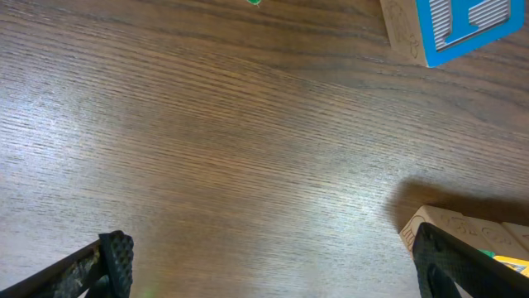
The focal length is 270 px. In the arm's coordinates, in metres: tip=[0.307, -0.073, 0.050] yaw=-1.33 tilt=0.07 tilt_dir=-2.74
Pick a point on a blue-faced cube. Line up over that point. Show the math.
Blue-faced cube: pixel (440, 29)
Spot straight below the gripper: (263, 155)
Gap right in the picture ≈ 0.057 m
Gap up in the picture ≈ 0.068 m
Picture right, in the arm's axes = (cos(yaw), sin(yaw)) = (cos(-1.33), sin(-1.33)) = (0.238, -0.971)
Picture up, in the arm's axes = (-sin(yaw), cos(yaw)) = (0.971, 0.238)
Move = gap right × picture right + gap up × picture up = 0.057 × (0.238, -0.971) + 0.068 × (0.971, 0.238) = (0.080, -0.039) m
Goal = tip + move = (0.307, -0.073) + (0.080, -0.039) = (0.387, -0.112) m
Distance to move = √(0.080² + (-0.039)²) = 0.089 m
Lined up before moving (within 0.02 m)? 0.089 ≥ 0.02, so no
